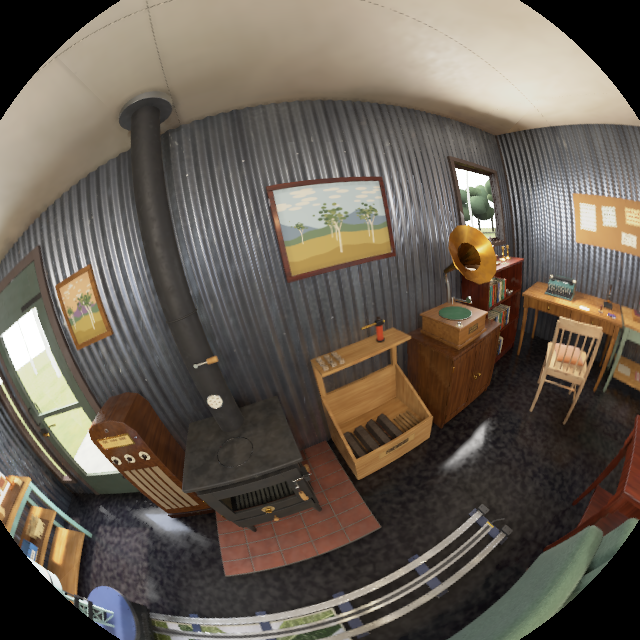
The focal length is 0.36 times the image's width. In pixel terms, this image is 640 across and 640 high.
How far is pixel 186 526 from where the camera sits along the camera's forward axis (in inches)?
37.31

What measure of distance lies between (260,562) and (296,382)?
4.038 feet

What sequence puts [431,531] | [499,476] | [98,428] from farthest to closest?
[499,476] → [431,531] → [98,428]

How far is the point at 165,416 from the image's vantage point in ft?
3.796

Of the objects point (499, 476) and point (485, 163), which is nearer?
point (499, 476)

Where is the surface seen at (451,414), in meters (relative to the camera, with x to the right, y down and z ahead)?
(1.013, 0.728, 1.443)

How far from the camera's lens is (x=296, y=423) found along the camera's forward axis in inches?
60.30

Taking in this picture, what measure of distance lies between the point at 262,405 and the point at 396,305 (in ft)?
3.633

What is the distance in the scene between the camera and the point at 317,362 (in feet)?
4.445

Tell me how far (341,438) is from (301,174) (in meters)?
1.596

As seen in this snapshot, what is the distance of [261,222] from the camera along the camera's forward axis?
109.6 centimetres

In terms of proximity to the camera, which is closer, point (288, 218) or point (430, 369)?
point (288, 218)

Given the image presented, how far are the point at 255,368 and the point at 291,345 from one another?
0.844 feet

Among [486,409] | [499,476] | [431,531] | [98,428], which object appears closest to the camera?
[98,428]

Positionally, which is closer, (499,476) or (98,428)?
(98,428)

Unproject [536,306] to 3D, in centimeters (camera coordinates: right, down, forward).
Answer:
(221.3, -13.8, 157.0)

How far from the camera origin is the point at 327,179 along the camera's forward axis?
3.638 ft

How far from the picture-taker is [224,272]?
108.6 cm

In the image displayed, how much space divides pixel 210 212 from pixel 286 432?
1130 millimetres

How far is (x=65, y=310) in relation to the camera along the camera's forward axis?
72.1 cm

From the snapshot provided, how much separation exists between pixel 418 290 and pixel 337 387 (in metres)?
0.939

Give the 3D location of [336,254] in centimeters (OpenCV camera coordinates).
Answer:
(9.5, -37.6, 126.7)

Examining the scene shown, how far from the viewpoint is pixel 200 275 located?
1.053m
